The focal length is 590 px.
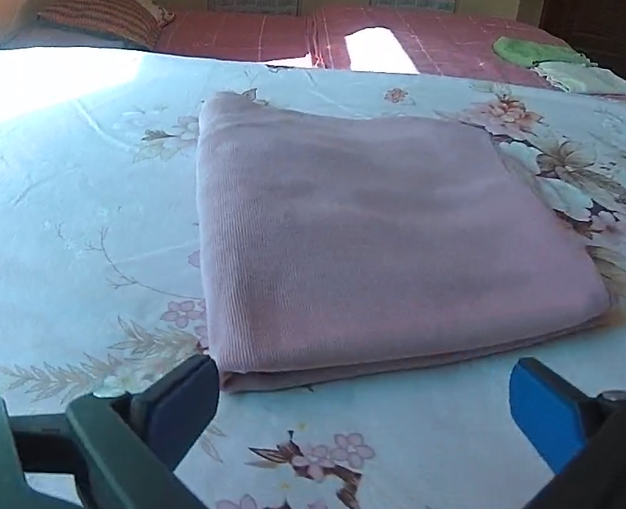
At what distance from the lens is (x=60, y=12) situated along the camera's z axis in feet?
5.07

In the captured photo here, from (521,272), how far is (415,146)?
163 millimetres

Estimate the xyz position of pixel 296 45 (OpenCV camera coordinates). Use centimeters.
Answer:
(-6.0, -64.6, 172.8)

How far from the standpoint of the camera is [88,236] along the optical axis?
1.243 ft

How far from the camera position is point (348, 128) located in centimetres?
48.1

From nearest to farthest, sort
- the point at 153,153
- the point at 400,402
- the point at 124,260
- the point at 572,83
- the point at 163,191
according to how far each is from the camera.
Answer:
1. the point at 400,402
2. the point at 124,260
3. the point at 163,191
4. the point at 153,153
5. the point at 572,83

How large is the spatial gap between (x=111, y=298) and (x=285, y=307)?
4.37 inches

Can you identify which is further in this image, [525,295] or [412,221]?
[412,221]

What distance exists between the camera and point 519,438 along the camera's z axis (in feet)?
0.88

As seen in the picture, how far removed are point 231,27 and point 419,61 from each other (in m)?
0.74

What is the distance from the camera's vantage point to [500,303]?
1.042 feet

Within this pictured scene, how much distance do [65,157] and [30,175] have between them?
3.9cm

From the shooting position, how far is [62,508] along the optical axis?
0.210 ft

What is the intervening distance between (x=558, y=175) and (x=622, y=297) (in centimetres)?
17.1

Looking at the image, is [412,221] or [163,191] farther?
[163,191]

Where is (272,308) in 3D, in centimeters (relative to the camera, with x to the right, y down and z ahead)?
(-2.1, 2.8, 29.9)

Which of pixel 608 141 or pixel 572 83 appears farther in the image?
pixel 572 83

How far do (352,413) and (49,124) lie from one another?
0.40m

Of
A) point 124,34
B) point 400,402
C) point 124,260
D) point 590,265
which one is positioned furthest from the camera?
point 124,34

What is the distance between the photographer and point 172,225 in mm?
396

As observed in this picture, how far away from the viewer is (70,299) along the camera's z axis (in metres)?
0.33

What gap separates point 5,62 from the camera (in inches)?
23.61

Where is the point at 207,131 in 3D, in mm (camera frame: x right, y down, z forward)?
(-81, -92, 434)
